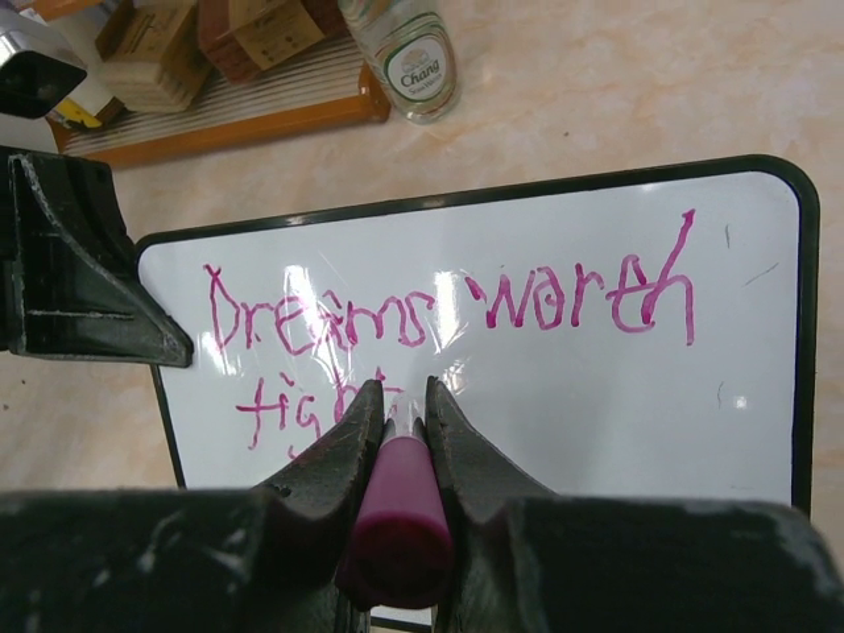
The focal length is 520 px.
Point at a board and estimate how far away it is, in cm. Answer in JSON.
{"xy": [613, 322], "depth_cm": 19.4}
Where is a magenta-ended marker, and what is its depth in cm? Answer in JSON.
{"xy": [397, 563], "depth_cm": 7.2}
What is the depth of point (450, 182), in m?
0.40
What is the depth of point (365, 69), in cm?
42.9
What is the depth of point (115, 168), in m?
0.60
